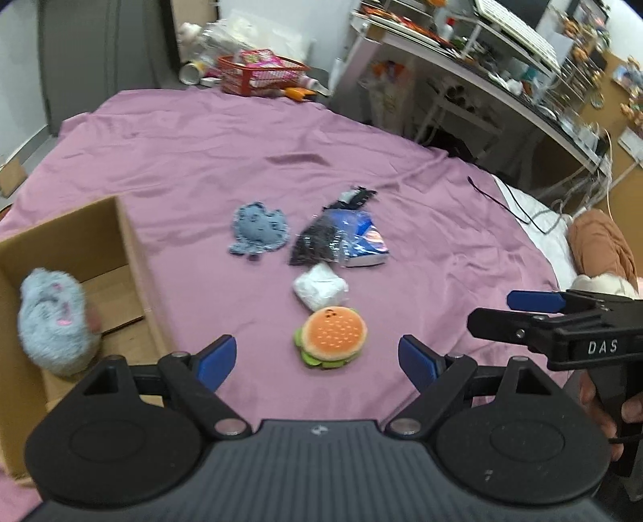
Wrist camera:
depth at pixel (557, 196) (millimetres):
775
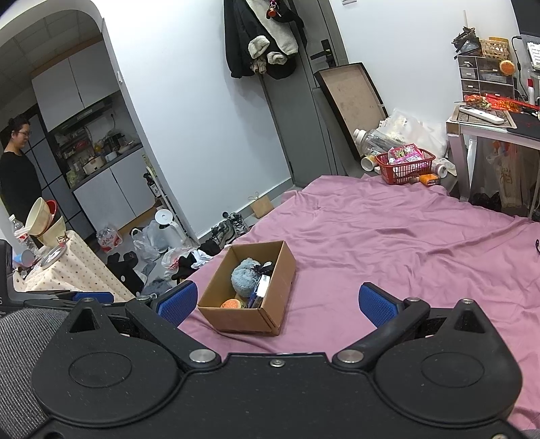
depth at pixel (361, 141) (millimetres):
952
